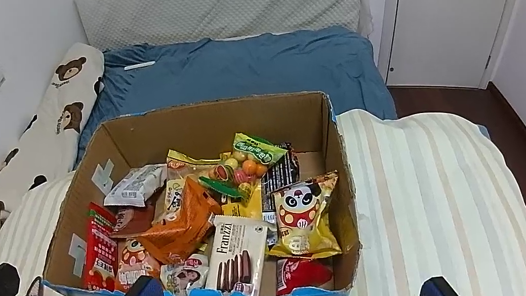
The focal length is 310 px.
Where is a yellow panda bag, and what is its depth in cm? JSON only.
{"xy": [302, 205], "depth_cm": 38.1}
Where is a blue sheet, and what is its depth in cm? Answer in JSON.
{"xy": [333, 61], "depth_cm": 118.6}
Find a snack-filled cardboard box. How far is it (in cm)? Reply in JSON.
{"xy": [299, 118], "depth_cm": 44.6}
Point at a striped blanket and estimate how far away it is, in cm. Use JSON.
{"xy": [440, 203], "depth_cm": 43.9}
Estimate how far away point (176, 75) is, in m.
1.164
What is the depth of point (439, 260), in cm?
38.8
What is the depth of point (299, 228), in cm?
37.5
